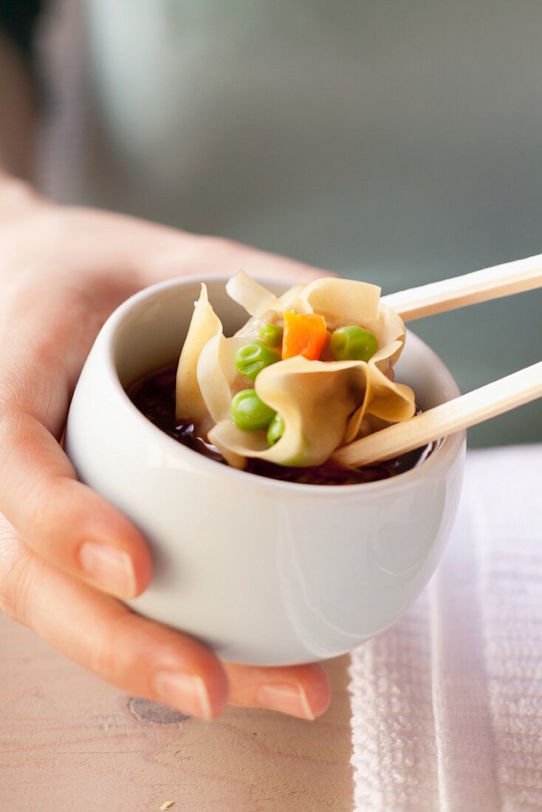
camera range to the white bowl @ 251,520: 226 mm
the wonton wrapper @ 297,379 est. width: 44 mm
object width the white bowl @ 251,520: 74 mm
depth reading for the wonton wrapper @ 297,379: 245 mm
